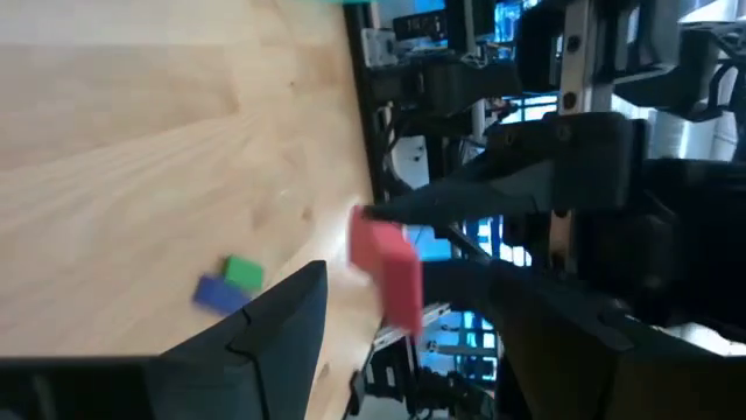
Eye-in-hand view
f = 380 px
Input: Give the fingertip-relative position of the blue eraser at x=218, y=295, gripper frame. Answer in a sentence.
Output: For the jaws to reach the blue eraser at x=218, y=295, they need to travel 12.0 cm left, 8.7 cm down and 12.9 cm forward.
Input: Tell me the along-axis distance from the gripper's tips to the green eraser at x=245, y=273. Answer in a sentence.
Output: The approach-axis offset between the TCP and the green eraser at x=245, y=273 is 15.6 cm.
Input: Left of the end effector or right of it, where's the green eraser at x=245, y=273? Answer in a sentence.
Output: To grasp the green eraser at x=245, y=273, the jaws have to slide left.
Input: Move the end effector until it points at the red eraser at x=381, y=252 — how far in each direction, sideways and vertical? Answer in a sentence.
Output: Aligning the claw with the red eraser at x=381, y=252 in the end effector's frame takes 0.8 cm left and 0.8 cm up.
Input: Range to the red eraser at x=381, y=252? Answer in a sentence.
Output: The red eraser at x=381, y=252 has a depth from the camera of 10.8 cm.
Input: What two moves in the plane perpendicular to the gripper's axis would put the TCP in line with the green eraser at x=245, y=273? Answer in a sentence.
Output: It's 11.0 cm left and 8.5 cm down in the gripper's frame.
